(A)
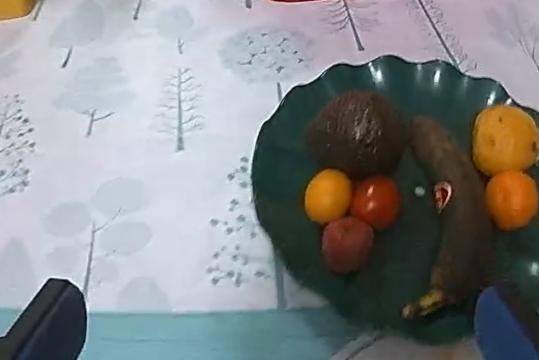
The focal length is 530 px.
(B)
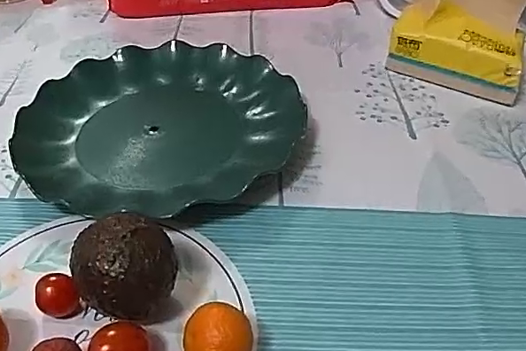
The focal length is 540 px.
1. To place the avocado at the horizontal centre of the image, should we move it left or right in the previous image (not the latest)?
left
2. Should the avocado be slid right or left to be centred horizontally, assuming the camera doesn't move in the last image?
right
